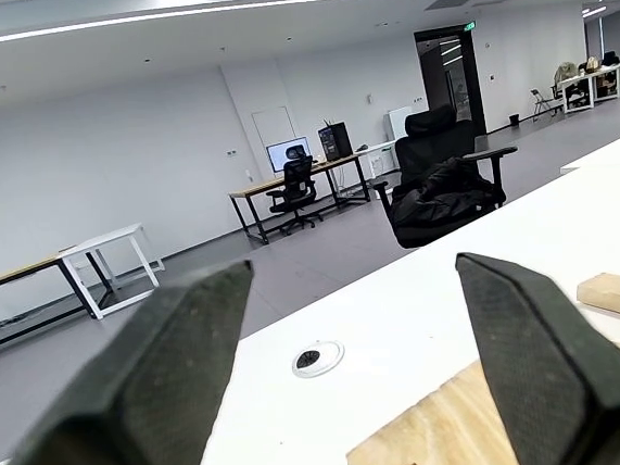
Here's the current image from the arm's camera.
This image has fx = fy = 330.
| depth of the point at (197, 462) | 6 centimeters |
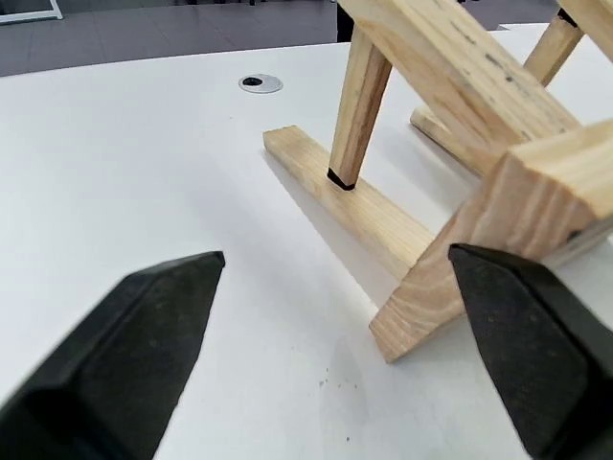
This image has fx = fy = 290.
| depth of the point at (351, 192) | 25 centimeters |
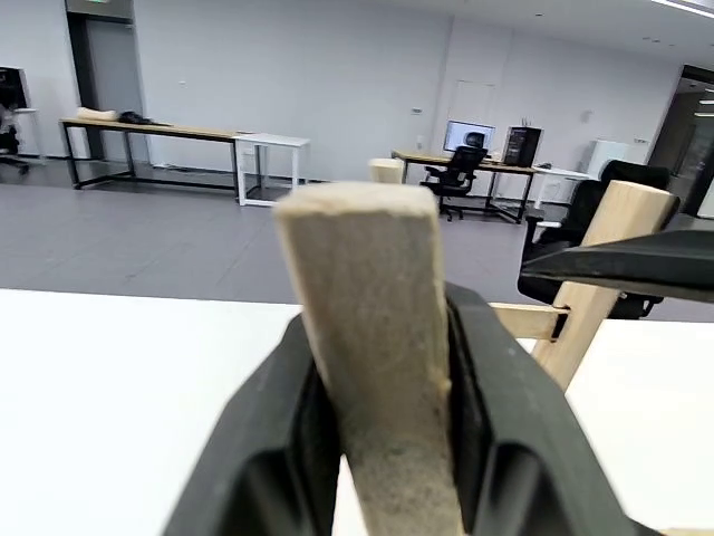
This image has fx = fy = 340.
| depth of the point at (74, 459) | 26 centimeters |
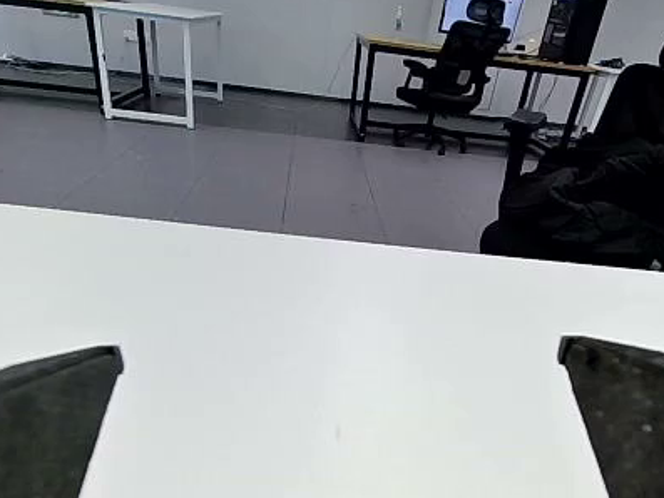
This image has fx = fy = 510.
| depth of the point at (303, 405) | 24 centimeters |
